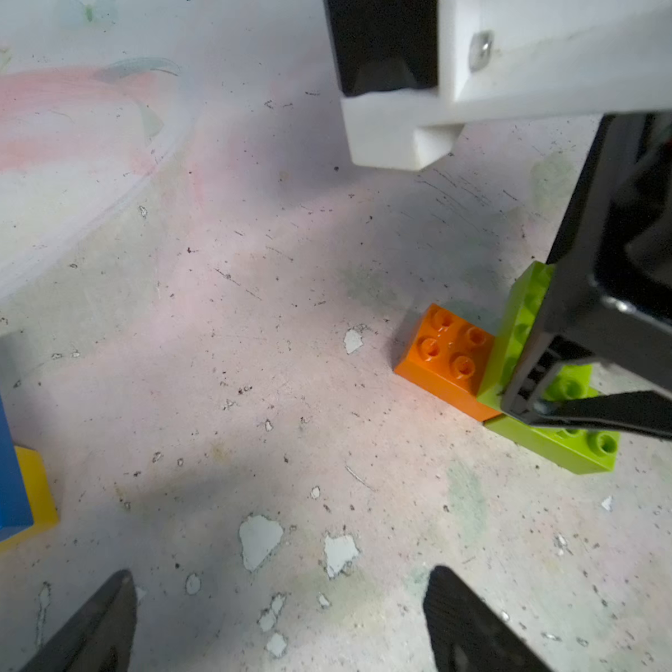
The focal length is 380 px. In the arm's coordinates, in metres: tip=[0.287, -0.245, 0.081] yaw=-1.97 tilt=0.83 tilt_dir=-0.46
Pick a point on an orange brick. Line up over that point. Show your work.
Orange brick: at (444, 362)
Where the gripper would land: (270, 547)
Offset right in the picture: about 0.078 m
Offset up in the picture: about 0.072 m
Picture right, in the arm's axes = (cos(yaw), sin(yaw)) = (cos(-1.97), sin(-1.97)) = (-0.389, -0.921)
Picture up, in the arm's axes = (-sin(yaw), cos(yaw)) = (0.921, -0.389)
Move = offset right * picture right + offset up * picture up = 0.078 * (-0.389, -0.921) + 0.072 * (0.921, -0.389) = (0.036, -0.100) m
Target = tip + move = (0.287, -0.245) + (0.036, -0.100) = (0.323, -0.345) m
Distance to move = sqrt(0.036^2 + (-0.100)^2) = 0.106 m
Lined up before moving (within 0.02 m)? 0.106 >= 0.02, so no
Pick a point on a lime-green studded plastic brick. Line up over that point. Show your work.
Lime-green studded plastic brick: at (515, 327)
Where the gripper would land: (270, 547)
Offset right in the picture: about 0.097 m
Offset up in the picture: about 0.079 m
Picture right, in the arm's axes = (cos(yaw), sin(yaw)) = (cos(-1.97), sin(-1.97)) = (-0.389, -0.921)
Picture up, in the arm's axes = (-sin(yaw), cos(yaw)) = (0.921, -0.389)
Move = offset right * picture right + offset up * picture up = 0.097 * (-0.389, -0.921) + 0.079 * (0.921, -0.389) = (0.035, -0.120) m
Target = tip + move = (0.287, -0.245) + (0.035, -0.120) = (0.322, -0.365) m
Distance to move = sqrt(0.035^2 + (-0.120)^2) = 0.125 m
Lined up before moving (within 0.02 m)? 0.125 >= 0.02, so no
